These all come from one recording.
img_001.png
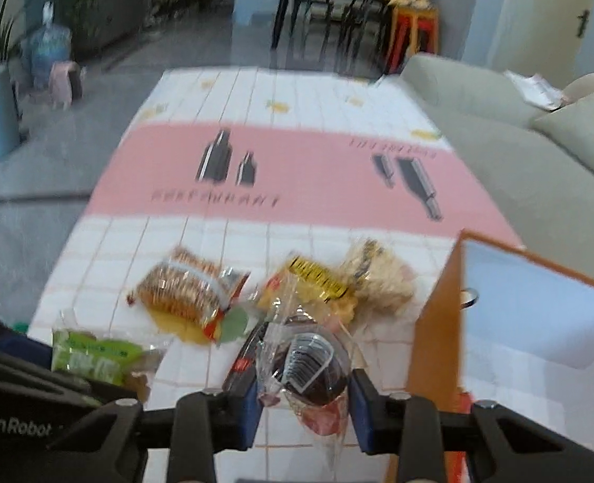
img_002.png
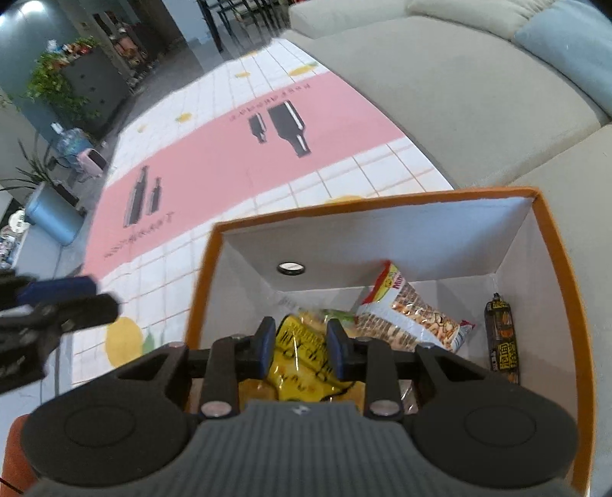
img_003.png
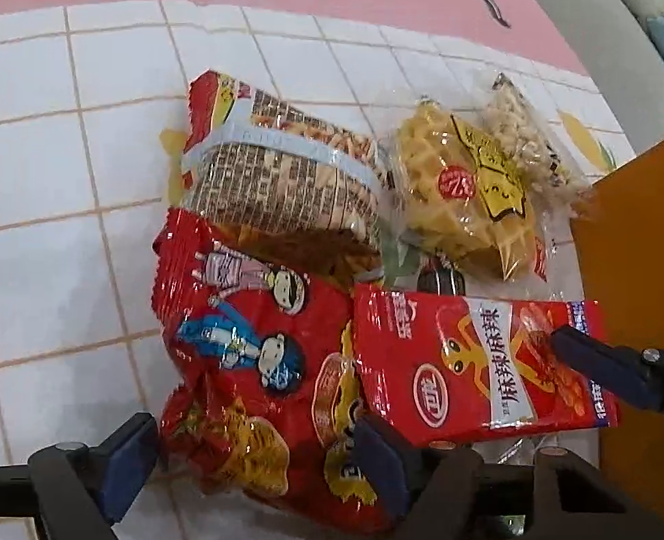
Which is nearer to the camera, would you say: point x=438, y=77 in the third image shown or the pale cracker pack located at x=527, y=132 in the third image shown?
The pale cracker pack located at x=527, y=132 in the third image shown.
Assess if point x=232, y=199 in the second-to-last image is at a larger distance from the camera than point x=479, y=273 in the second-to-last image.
Yes.
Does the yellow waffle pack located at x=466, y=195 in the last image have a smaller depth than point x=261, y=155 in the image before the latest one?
Yes.
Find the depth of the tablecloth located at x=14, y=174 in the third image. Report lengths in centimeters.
16.1 cm.
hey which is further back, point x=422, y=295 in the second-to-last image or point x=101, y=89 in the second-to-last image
Point x=101, y=89 in the second-to-last image.
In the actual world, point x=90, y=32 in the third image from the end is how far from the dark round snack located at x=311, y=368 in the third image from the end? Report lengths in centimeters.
313.0 cm.
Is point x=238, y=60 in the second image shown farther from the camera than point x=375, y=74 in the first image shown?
No.
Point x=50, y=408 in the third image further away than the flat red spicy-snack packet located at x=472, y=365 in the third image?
No.
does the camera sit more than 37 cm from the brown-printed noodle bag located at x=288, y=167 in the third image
No.
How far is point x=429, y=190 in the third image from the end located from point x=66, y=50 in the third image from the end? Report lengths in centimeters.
252.9 cm.
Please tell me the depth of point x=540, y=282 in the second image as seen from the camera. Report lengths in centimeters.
13.2 cm.
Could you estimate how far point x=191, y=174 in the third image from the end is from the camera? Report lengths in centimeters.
53.0 cm.
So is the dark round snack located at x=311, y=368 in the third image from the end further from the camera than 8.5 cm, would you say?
Yes.
